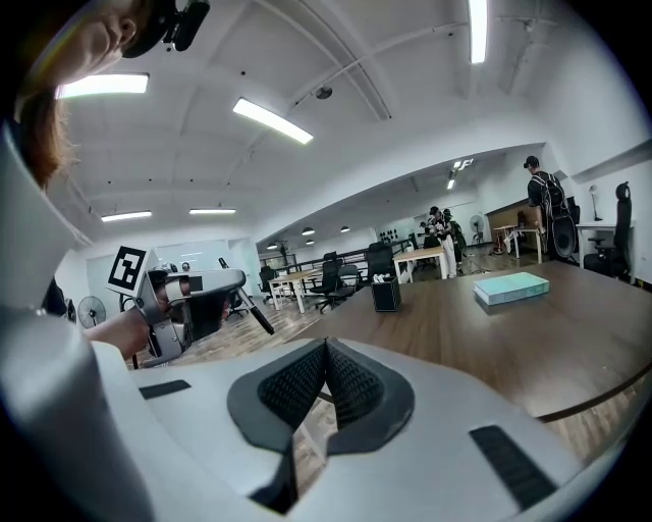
pixel 251,341 z distance from camera:
2.07m
pixel 267,341 distance from pixel 319,230:
4.04m
camera depth of pixel 319,230:
5.32m
deeper object, pixel 206,250 vs pixel 267,341:
pixel 206,250
true distance pixel 251,341 to pixel 387,177:
3.58m
pixel 381,304 distance to camera:
0.55m
distance from pixel 206,250 to pixel 243,312:
2.19m
distance from camera to pixel 243,312:
3.84m
